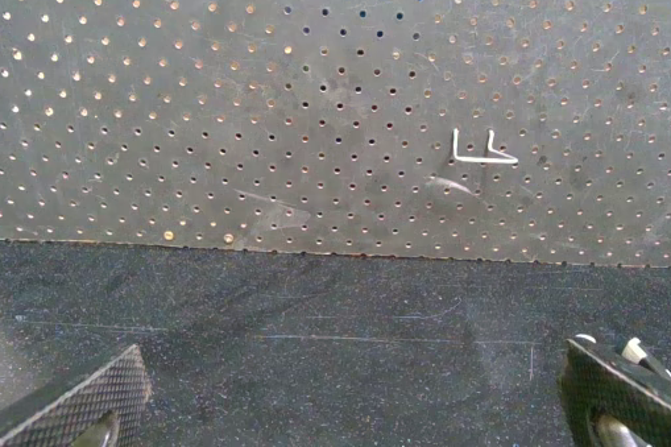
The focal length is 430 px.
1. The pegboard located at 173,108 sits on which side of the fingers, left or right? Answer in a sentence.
From the hand's current position, the pegboard located at 173,108 is to the left.
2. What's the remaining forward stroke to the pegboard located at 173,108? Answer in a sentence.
The forward distance from the fingertips along the gripper's axis to the pegboard located at 173,108 is 242 millimetres.
